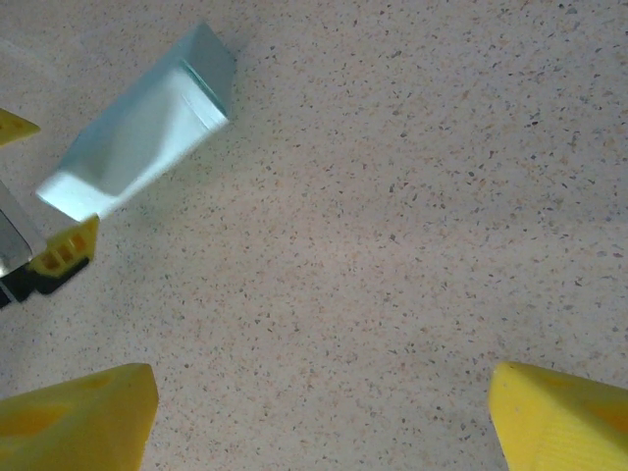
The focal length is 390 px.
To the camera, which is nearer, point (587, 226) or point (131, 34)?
point (587, 226)

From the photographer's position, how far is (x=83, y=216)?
0.289 metres

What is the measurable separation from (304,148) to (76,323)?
0.270m

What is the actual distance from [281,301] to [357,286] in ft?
0.185

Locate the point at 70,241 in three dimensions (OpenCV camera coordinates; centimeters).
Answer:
(-15.8, 0.2, 24.6)

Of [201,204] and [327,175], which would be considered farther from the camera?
[201,204]

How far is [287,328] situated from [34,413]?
0.627ft

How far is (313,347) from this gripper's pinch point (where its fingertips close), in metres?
0.158

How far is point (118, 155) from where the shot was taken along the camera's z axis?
254mm

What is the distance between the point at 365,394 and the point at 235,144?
8.29 inches

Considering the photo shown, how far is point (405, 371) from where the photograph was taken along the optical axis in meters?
0.220

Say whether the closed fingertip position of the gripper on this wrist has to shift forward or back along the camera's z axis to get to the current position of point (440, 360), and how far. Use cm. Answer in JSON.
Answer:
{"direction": "forward", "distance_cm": 12.1}

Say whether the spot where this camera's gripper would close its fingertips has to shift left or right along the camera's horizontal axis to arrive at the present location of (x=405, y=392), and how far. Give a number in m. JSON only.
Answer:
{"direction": "right", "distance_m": 0.050}

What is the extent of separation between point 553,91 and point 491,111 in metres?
0.033

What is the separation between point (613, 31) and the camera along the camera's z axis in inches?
8.16

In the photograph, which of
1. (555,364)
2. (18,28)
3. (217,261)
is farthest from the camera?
(18,28)

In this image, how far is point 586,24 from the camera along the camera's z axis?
21.4 cm

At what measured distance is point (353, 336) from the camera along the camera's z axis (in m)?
0.238

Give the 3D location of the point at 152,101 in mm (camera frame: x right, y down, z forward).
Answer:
(-102, -87, 240)

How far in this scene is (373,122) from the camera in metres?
0.261

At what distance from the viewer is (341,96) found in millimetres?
275

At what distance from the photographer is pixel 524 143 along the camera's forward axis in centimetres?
21.6

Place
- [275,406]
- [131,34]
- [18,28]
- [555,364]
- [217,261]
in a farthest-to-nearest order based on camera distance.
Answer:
1. [18,28]
2. [131,34]
3. [217,261]
4. [275,406]
5. [555,364]

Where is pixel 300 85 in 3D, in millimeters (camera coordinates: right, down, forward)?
(-11, -118, 294)

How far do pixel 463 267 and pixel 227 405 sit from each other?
184 millimetres

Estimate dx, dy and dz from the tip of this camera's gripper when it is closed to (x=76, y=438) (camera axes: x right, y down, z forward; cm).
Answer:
(-4.3, 0.0, -2.7)
